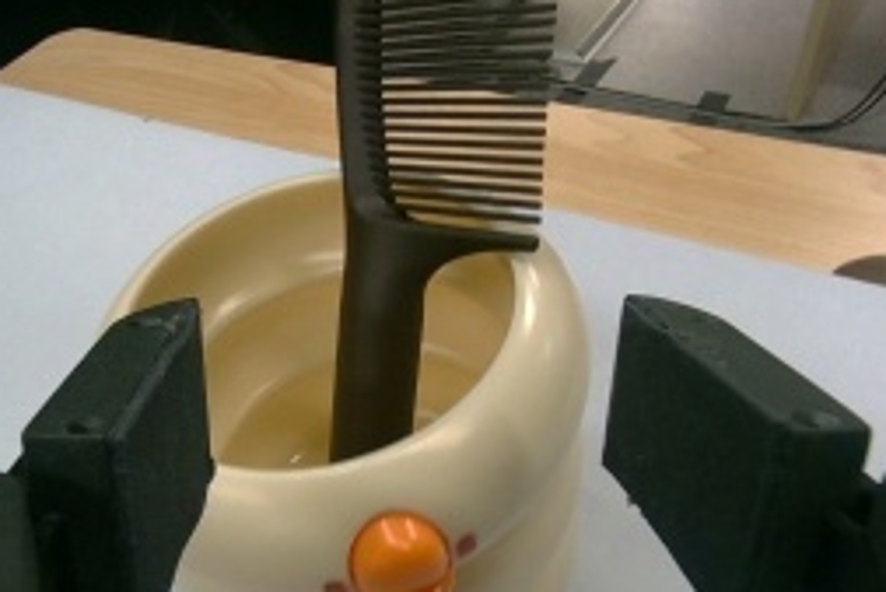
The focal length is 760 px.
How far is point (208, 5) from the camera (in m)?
1.320
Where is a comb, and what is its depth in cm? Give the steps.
Position in the image: (446, 12)
Edge pixels: (345, 205), (537, 208)
Apparent size = √((537 − 345)² + (208 − 205)²) = 192 px
True size ≈ 3.9 cm
Distance from the camera = focal length × true size ÷ apparent size = 760 × 3.9 ÷ 192 = 15.4 cm
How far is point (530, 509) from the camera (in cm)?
14.0
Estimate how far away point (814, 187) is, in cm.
31.7
